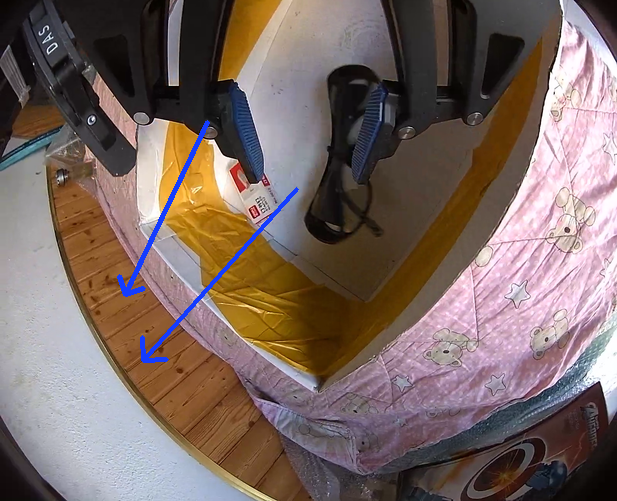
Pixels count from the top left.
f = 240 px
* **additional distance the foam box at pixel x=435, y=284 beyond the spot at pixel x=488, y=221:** 2cm
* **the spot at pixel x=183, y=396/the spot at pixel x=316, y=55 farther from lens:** the spot at pixel x=183, y=396
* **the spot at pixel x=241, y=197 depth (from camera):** 25cm
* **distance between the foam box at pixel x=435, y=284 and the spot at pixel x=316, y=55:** 21cm
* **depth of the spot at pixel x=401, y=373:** 25cm
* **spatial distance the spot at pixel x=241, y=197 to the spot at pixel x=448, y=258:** 21cm
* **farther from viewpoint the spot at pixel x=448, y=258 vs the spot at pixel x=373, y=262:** the spot at pixel x=373, y=262
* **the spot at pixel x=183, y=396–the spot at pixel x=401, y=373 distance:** 43cm
